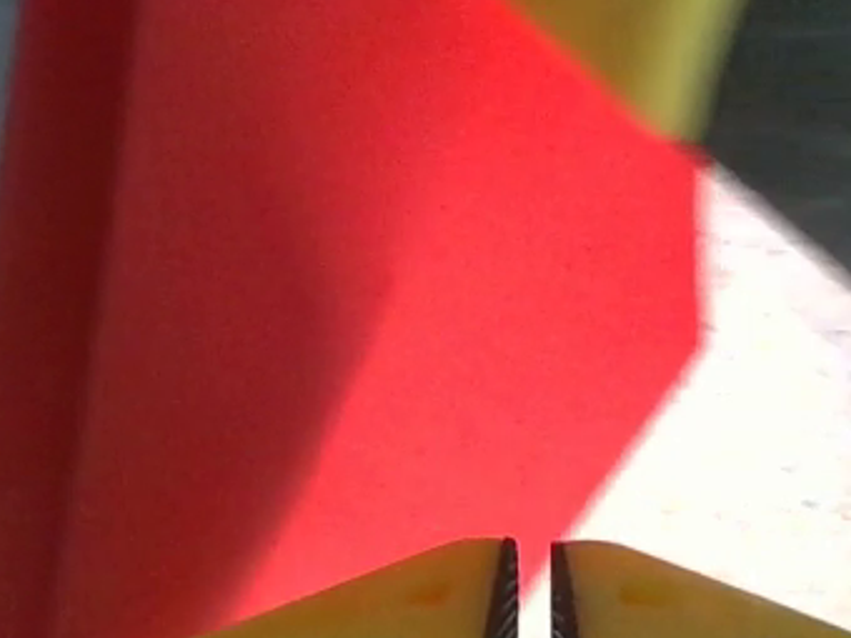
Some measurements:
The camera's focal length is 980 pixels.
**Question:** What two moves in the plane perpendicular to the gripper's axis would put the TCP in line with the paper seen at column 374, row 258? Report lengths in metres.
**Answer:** Left by 0.018 m / up by 0.021 m

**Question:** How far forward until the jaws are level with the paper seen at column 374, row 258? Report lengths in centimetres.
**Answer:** Around 2.6 cm

